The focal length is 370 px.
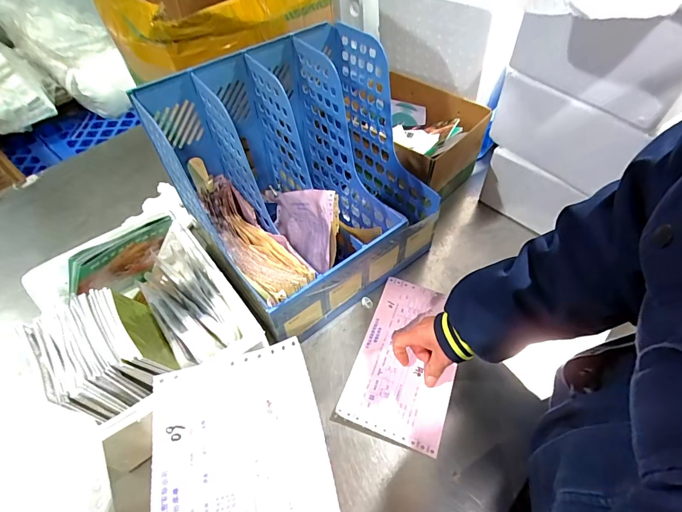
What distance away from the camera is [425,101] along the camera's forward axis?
2.417 ft

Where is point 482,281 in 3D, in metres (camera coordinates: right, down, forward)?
(0.163, 0.029, 0.428)

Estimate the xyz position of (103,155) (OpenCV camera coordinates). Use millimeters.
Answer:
(-509, -215, 796)

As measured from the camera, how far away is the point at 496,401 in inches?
19.99

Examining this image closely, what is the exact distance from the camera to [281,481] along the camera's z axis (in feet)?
0.98

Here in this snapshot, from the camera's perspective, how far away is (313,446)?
313 millimetres

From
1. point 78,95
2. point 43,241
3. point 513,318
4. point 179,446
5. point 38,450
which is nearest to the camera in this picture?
point 179,446

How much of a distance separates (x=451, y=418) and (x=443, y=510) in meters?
0.10

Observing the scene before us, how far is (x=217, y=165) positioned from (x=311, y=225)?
17.0cm

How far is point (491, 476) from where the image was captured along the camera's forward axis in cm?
45.6

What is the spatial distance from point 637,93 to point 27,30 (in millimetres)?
2019

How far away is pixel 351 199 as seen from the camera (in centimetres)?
64.9

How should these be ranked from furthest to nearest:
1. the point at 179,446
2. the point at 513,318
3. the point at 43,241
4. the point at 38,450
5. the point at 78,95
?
1. the point at 78,95
2. the point at 43,241
3. the point at 38,450
4. the point at 513,318
5. the point at 179,446

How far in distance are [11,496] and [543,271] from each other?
0.67m

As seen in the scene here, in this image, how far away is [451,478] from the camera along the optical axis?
46.0 cm

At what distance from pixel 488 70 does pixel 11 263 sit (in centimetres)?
95.7

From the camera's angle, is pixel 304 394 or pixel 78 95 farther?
pixel 78 95

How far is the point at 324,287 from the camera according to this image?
511mm

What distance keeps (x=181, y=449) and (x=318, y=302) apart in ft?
0.86

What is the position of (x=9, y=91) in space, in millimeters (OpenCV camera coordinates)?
(-1298, -644, 1454)

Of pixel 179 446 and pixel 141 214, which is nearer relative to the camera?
pixel 179 446

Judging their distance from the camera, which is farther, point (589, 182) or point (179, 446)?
point (589, 182)

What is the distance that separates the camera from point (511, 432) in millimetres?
478
